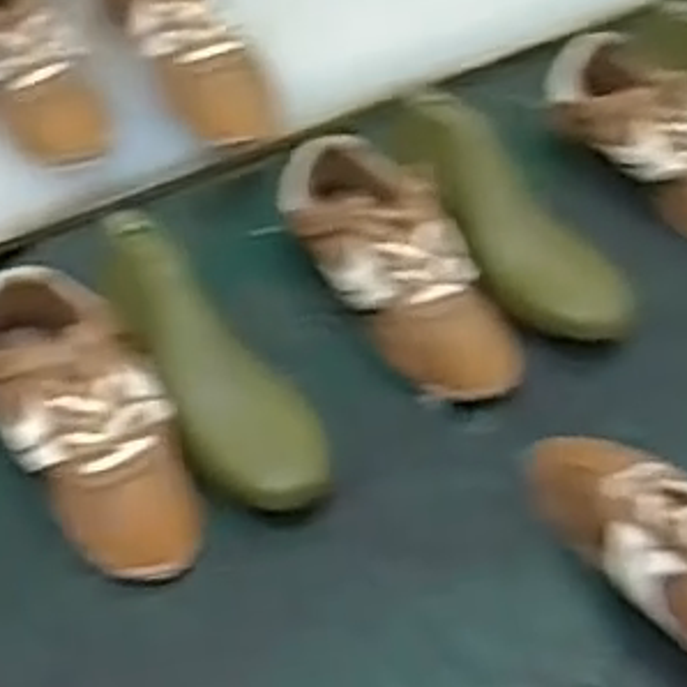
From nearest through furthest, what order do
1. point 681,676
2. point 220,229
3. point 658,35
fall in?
point 681,676
point 220,229
point 658,35

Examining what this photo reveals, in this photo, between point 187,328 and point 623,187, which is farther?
point 623,187

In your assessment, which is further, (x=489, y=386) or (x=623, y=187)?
(x=623, y=187)

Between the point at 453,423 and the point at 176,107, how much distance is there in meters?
0.341

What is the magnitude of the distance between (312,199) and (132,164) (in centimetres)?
14.8

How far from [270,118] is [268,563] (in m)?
0.384

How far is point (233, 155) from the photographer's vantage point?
1023 millimetres

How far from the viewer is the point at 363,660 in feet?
2.378

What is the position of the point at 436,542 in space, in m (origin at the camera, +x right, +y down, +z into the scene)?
(0.055, 0.117, 0.788)

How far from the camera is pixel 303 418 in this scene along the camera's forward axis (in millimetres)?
791

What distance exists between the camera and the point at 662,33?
1.101 metres

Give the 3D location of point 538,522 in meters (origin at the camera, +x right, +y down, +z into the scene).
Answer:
(0.115, 0.106, 0.799)

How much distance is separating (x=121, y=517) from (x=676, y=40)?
24.38 inches

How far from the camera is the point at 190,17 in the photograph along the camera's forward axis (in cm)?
102.5

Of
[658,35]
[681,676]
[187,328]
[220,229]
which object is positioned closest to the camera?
[681,676]

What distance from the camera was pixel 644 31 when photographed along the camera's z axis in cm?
111.2

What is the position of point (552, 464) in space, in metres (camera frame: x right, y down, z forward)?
(0.125, 0.073, 0.812)

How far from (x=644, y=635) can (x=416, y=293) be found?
26.5 cm

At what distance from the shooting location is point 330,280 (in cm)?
91.0

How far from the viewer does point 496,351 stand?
2.870 feet

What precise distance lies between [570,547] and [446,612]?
85mm

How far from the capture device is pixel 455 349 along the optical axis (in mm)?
875

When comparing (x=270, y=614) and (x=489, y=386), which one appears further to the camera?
(x=489, y=386)
